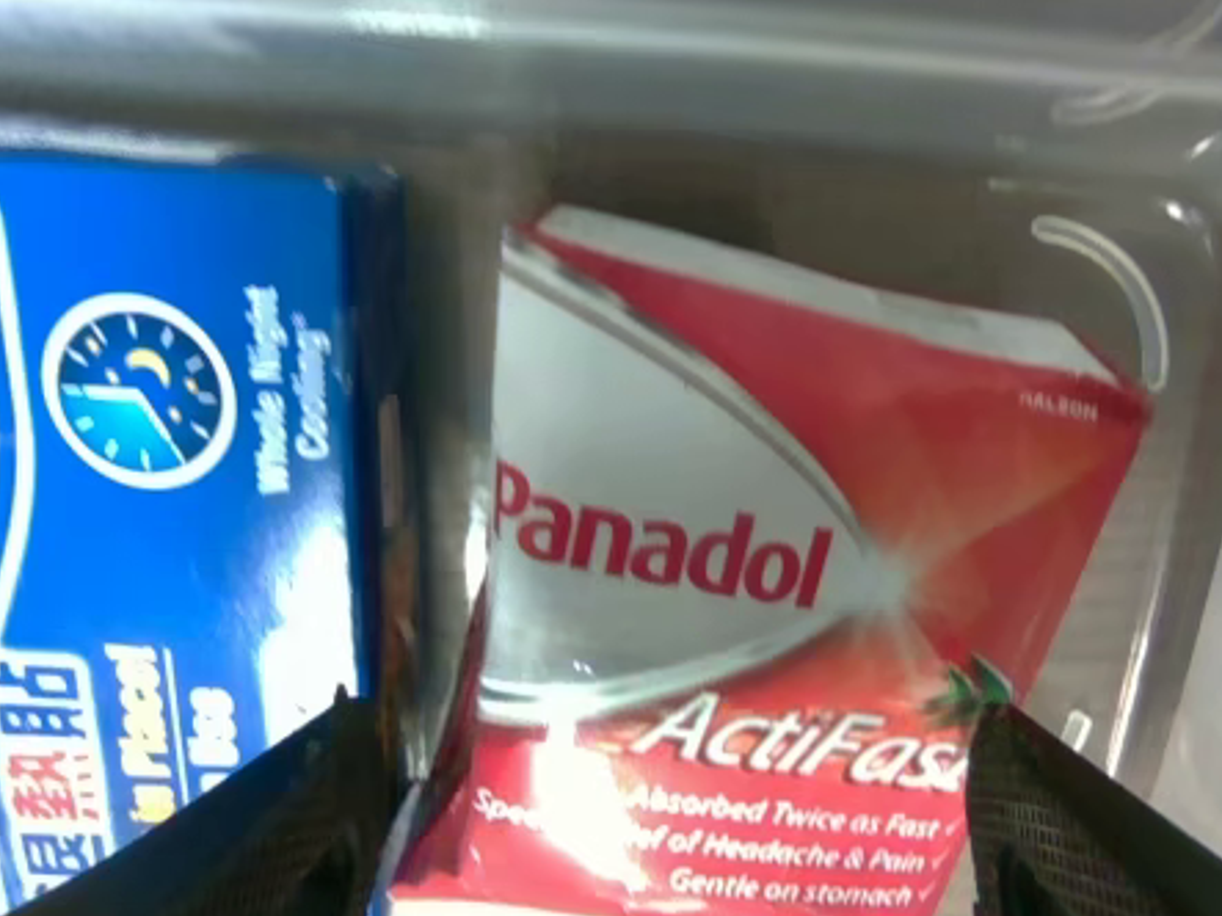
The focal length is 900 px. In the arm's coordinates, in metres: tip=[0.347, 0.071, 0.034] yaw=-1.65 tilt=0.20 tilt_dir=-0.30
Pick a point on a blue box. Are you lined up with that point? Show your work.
Blue box: at (92, 531)
Spot straight below the gripper: (673, 771)
Error right in the image: about -0.064 m
Error up in the image: about 0.023 m
Image right, in the arm's axes = (cos(yaw), sin(yaw)) = (cos(-1.65), sin(-1.65)) = (-0.079, -0.997)
Image up, in the arm's axes = (-sin(yaw), cos(yaw)) = (0.997, -0.079)
Move = error right * image right + error up * image up = -0.064 * (-0.079, -0.997) + 0.023 * (0.997, -0.079) = (0.028, 0.062) m
Goal = tip + move = (0.347, 0.071) + (0.028, 0.062) = (0.375, 0.133) m
Length of the move = sqrt(0.028^2 + 0.062^2) = 0.068 m
Lined up (within 0.02 m)? 0.068 >= 0.02, so no
